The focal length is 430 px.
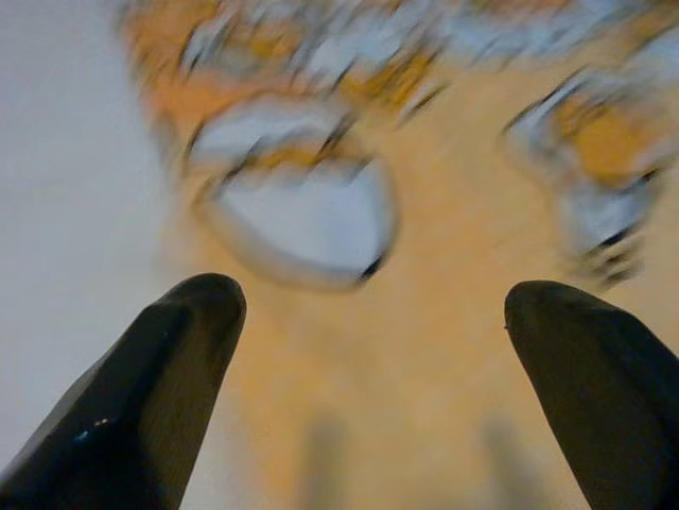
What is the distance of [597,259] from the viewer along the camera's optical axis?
0.305 metres

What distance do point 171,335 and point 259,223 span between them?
0.807ft

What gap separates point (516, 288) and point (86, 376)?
0.090 meters

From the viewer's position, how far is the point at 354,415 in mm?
220

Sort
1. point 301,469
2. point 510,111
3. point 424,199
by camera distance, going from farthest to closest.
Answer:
point 510,111, point 424,199, point 301,469

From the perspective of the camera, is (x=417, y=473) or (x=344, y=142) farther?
(x=344, y=142)

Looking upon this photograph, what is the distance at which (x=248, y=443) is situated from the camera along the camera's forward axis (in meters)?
0.206

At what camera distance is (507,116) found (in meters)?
0.436

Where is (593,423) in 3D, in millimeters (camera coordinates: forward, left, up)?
(72, -42, -28)

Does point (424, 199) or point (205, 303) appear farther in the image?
point (424, 199)

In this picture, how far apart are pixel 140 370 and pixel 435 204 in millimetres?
308

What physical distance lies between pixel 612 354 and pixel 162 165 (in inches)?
15.60

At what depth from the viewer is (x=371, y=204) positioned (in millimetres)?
342

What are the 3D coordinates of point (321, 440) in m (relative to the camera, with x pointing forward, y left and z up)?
(0.210, 0.011, -0.089)

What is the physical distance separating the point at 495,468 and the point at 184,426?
181mm

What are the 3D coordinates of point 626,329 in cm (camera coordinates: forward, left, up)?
(7.1, -4.7, -1.2)

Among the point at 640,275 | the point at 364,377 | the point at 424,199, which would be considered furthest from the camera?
the point at 424,199

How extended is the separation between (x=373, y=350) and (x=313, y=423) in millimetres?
55

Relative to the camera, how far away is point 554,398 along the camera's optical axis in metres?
0.085

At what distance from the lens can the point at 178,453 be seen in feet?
0.235

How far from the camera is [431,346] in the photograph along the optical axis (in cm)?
25.3

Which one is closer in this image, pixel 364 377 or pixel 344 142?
pixel 364 377

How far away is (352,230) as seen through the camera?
31.8 cm
